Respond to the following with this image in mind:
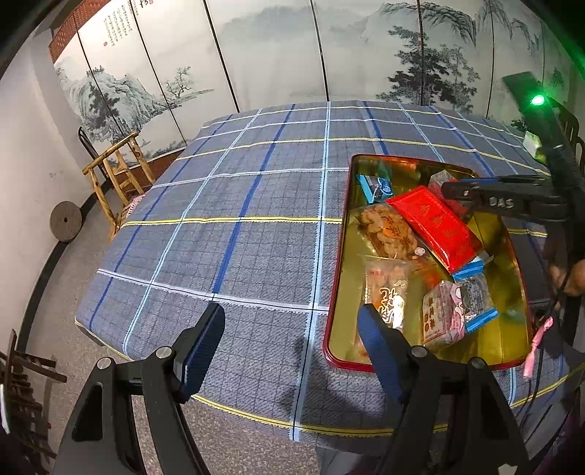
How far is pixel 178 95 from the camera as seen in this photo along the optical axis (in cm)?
102.1

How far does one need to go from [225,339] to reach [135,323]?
13.2 cm

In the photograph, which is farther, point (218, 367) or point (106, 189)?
point (106, 189)

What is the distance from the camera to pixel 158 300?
23.2 centimetres

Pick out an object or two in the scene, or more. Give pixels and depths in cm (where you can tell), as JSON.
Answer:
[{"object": "wooden chair", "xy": [117, 172], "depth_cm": 94.0}, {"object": "red packet", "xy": [435, 227], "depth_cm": 19.2}, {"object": "stone wheel", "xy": [66, 221]}, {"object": "red-rimmed gold tin", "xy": [342, 256]}]

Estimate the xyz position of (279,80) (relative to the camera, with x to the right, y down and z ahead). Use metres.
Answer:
(-0.061, -0.858, 0.917)

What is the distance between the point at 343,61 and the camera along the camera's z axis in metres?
0.779

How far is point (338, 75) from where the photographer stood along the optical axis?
0.846 metres

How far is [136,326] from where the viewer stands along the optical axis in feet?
0.699

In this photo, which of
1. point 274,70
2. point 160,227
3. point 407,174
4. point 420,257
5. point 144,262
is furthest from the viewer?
point 274,70

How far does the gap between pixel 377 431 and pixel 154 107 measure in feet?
5.775

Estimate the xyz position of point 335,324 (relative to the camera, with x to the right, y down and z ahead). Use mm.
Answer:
(38, 66, 184)

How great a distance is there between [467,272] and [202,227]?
32.3 cm

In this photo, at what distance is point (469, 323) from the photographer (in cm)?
14.9

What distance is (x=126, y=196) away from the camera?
1029 millimetres

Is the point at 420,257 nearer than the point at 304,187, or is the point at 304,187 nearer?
the point at 420,257

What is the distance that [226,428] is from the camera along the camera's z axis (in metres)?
0.608

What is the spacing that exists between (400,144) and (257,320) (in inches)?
15.03
